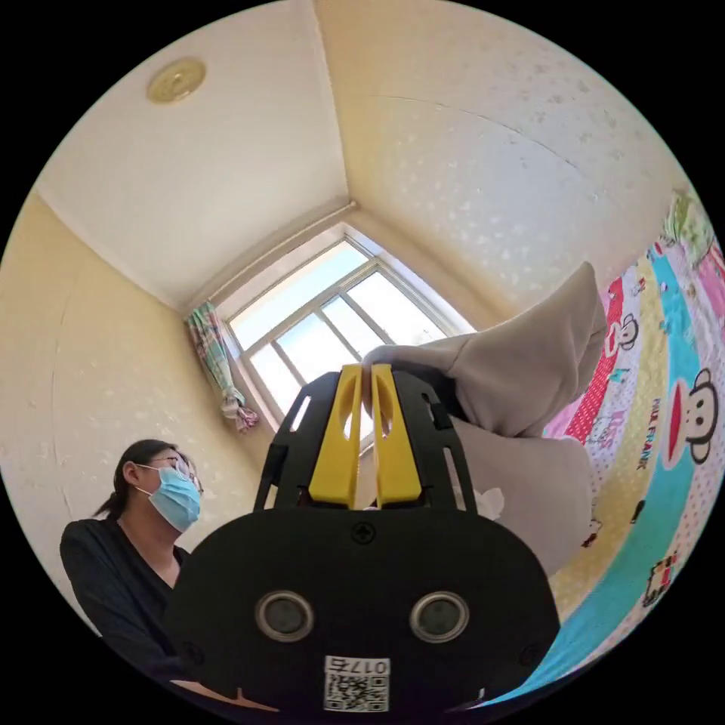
Question: Could you estimate how far the spot at pixel x=424, y=414 is from the camera? Give it in mm. No need to be exact.
Answer: 83 mm

Question: What's the distance to the spot at pixel x=427, y=448 from the camera position? Give it in mm. No need to be exact.
Answer: 71 mm

Question: Estimate the camera's range to the spot at pixel x=438, y=459. Give it in mm. No need to be exact.
Answer: 67 mm

Question: Can you tell me whether the spot at pixel x=342, y=481 or the spot at pixel x=410, y=399 is closer to the camera?
Answer: The spot at pixel x=342, y=481

Question: How far is the spot at pixel x=399, y=418 from where the picture was taken? Give it in mm. No need to be exact.
Answer: 84 mm

Question: How far is the spot at pixel x=410, y=399 away from the spot at pixel x=320, y=455? Give it in mm. No need to be exact.
Answer: 45 mm

Question: The spot at pixel x=320, y=455 is how far from the camera? Give it in mm. No need to be exact.
Answer: 69 mm

